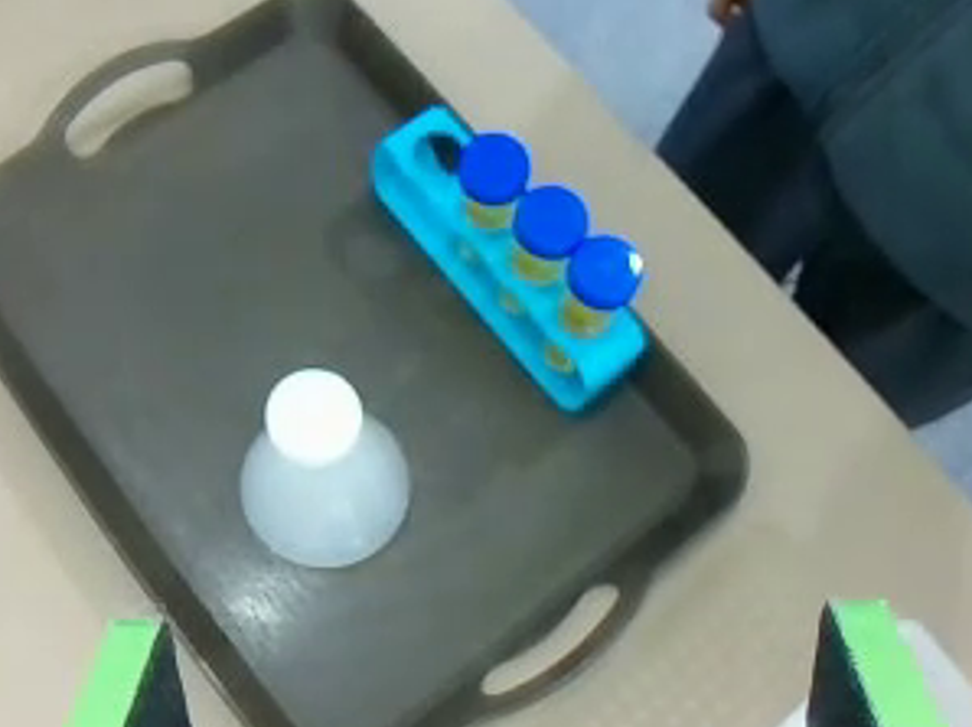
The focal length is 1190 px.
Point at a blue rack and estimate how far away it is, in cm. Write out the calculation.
Pixel: (409, 180)
Edges: (391, 133), (613, 380)
Size in pixels = √((613 - 391)² + (380 - 133)²) = 332 px
Actual size ≈ 17.2 cm
Distance from the camera = focal length · actual size / size in pixels = 1190 · 17.2 / 332 = 61.7 cm
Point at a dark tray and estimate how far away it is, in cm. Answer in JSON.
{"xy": [141, 281], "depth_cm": 62.8}
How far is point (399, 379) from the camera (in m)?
0.621
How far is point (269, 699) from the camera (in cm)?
55.2
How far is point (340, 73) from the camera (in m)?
0.689
